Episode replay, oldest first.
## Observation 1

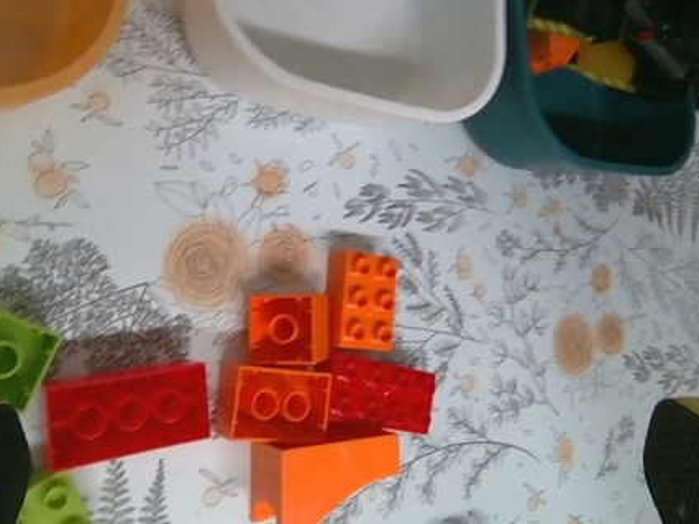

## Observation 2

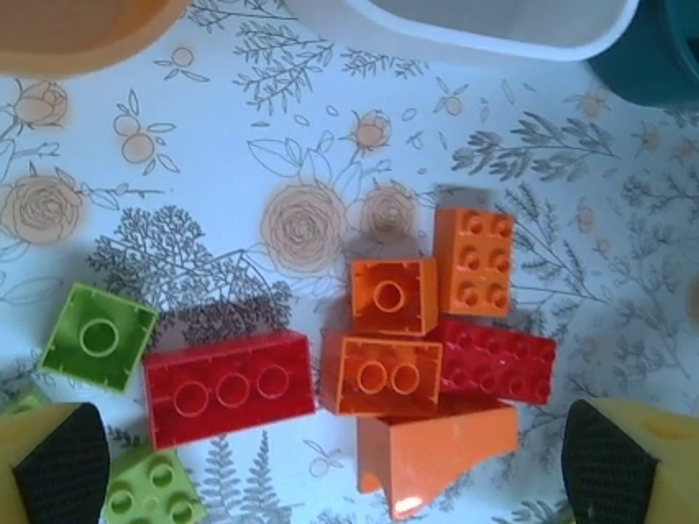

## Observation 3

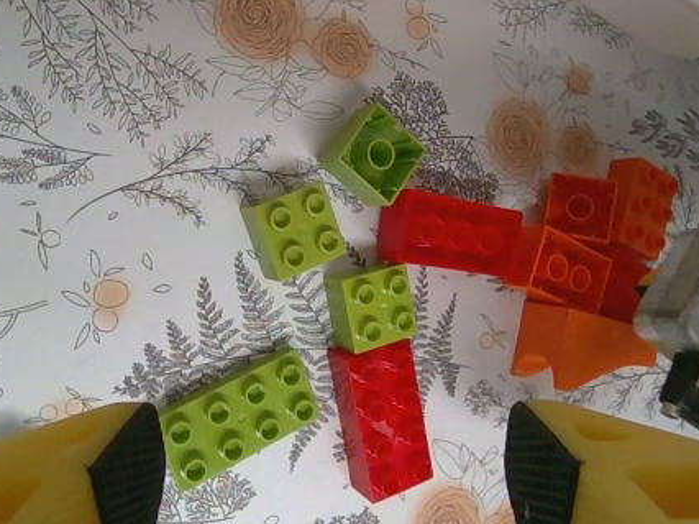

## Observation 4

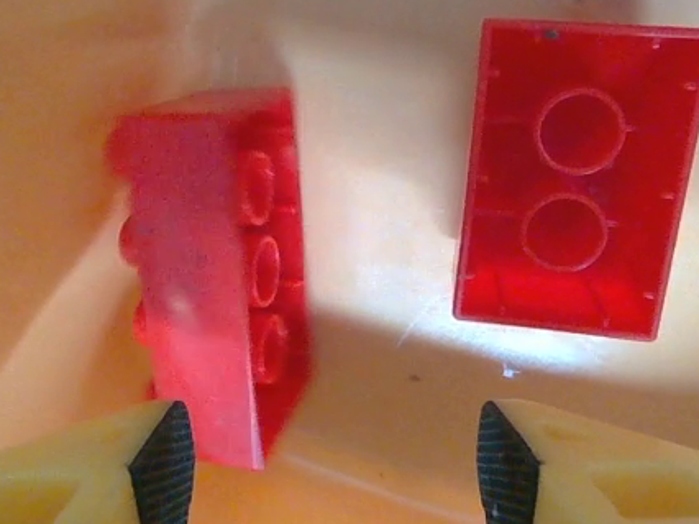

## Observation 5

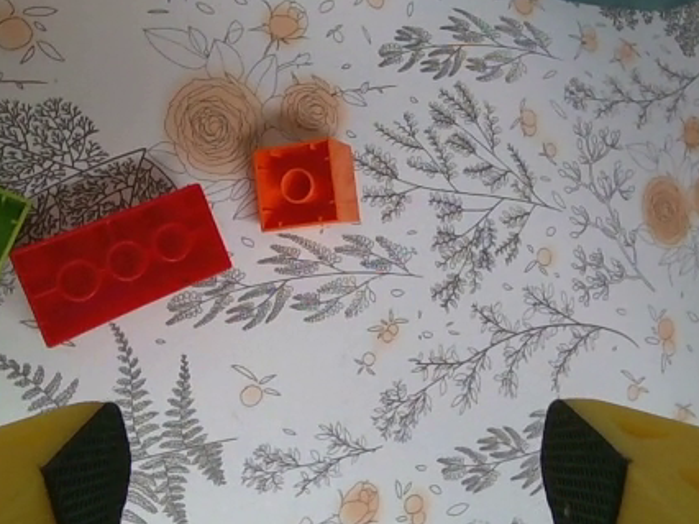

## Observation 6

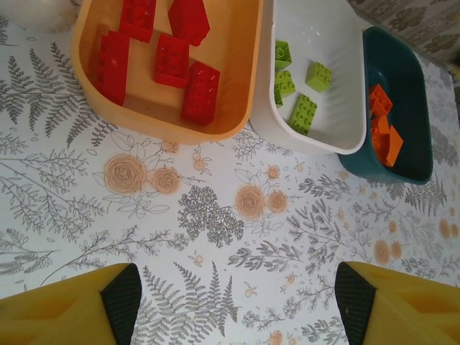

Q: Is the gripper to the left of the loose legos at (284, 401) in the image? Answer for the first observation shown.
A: No
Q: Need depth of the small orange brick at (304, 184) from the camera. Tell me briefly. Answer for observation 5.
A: Measured from the camera, the small orange brick at (304, 184) is 24 cm away.
